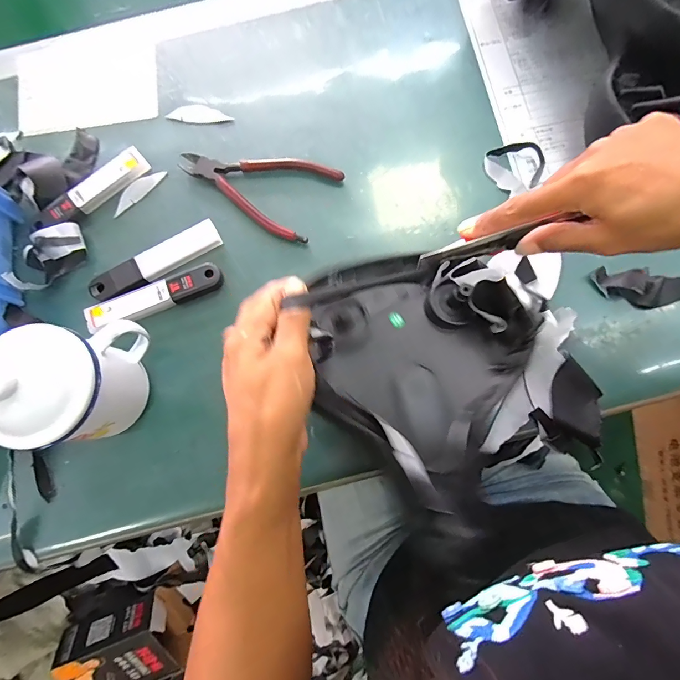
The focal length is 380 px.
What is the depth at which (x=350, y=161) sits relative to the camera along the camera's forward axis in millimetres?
378

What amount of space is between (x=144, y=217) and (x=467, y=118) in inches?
13.53

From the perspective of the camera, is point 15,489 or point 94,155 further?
point 94,155

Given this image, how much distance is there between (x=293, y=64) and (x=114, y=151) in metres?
0.21

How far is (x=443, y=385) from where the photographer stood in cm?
27.8

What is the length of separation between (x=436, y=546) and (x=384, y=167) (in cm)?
33.6

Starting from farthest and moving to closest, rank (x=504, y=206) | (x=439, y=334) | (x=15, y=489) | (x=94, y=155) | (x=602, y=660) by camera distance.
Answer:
1. (x=94, y=155)
2. (x=15, y=489)
3. (x=439, y=334)
4. (x=504, y=206)
5. (x=602, y=660)

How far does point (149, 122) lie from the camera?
0.40m

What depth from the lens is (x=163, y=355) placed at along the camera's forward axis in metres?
0.35

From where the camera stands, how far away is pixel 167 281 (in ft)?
1.16

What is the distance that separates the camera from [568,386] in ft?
1.06

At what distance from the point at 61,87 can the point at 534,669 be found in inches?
24.83

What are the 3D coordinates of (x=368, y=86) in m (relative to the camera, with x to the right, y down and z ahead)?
(0.030, -0.264, 0.393)

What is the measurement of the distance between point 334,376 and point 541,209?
170 millimetres

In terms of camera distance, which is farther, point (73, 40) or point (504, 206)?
point (73, 40)

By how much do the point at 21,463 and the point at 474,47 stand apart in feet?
1.98

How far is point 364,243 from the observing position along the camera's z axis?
1.190ft

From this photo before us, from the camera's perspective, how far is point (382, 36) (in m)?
0.41

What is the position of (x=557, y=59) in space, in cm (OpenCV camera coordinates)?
(22.5, -29.0, 39.1)

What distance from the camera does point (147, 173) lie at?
0.39 m

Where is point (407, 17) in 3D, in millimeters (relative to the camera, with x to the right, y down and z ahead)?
(74, -356, 417)

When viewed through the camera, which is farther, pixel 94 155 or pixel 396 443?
pixel 94 155

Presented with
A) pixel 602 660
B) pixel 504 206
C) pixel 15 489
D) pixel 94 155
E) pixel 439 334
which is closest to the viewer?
pixel 602 660
